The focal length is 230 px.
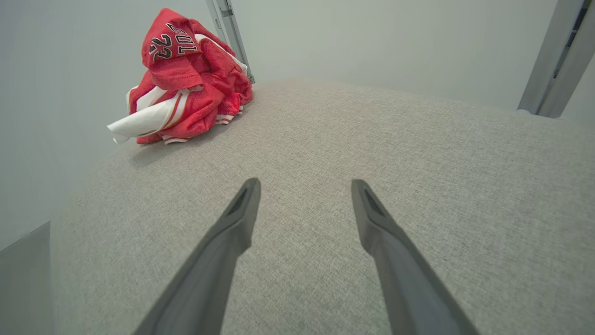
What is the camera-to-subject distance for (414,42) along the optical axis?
541mm

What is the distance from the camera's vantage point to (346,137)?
0.256 meters

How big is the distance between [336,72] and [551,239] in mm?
702

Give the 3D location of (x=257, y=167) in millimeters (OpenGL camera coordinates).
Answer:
(-43, -1, -248)

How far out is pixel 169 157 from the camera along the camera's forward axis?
1.024 ft

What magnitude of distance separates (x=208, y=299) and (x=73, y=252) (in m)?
0.278

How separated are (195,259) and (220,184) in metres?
0.181

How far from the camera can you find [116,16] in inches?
27.00

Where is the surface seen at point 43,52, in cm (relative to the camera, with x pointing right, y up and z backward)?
(-70.8, 31.8, -60.3)

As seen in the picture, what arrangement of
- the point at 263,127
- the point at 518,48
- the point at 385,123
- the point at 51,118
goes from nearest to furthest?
the point at 385,123, the point at 263,127, the point at 518,48, the point at 51,118

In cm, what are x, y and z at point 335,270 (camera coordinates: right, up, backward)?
(2.5, -6.7, -14.7)

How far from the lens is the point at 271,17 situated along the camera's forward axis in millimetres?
803

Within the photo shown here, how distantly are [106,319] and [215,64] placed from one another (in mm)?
308

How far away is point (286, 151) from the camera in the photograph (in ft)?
0.845

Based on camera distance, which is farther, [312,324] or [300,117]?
[300,117]

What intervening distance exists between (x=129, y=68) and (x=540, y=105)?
1117 mm

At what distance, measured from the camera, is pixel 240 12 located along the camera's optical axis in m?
0.894

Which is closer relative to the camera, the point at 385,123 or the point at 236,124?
the point at 385,123

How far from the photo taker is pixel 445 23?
47.9 centimetres

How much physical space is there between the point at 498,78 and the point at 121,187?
0.699 m

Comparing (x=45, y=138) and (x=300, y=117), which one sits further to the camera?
(x=45, y=138)

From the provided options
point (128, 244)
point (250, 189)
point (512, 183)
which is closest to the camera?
point (250, 189)

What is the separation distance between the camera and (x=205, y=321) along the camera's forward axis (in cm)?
5.6
